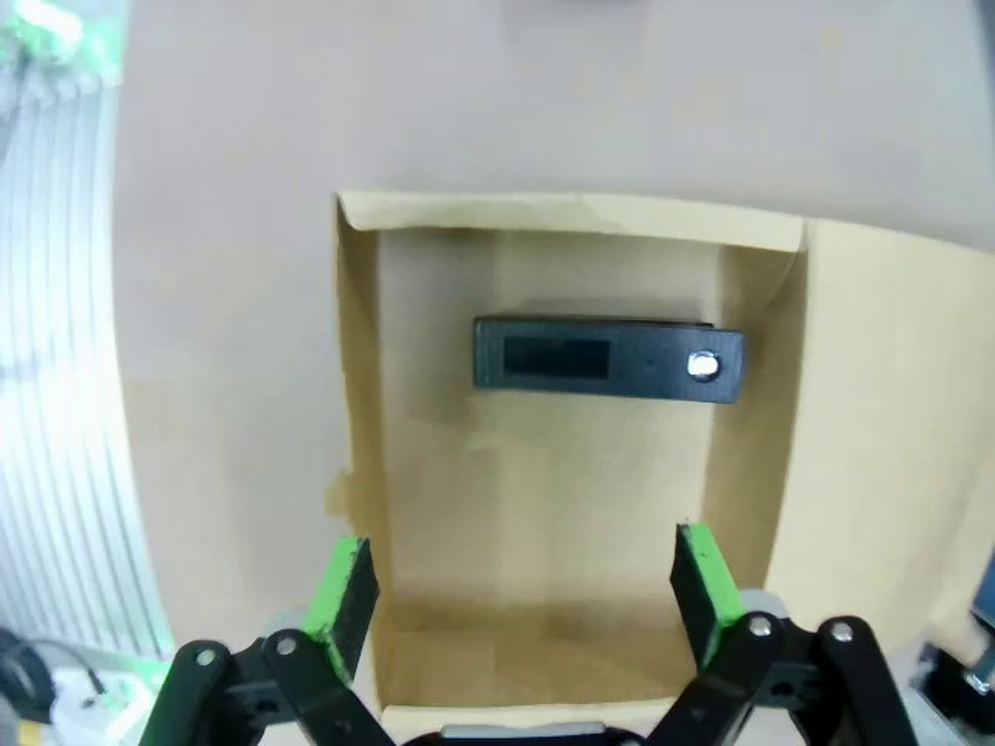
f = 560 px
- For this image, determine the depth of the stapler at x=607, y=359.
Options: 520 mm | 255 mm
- 255 mm
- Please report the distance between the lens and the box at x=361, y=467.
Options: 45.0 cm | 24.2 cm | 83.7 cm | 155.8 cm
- 24.2 cm
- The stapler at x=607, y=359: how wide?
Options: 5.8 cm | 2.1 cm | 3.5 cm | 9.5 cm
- 3.5 cm
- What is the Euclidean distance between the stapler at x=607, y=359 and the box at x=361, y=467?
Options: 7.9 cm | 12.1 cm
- 12.1 cm
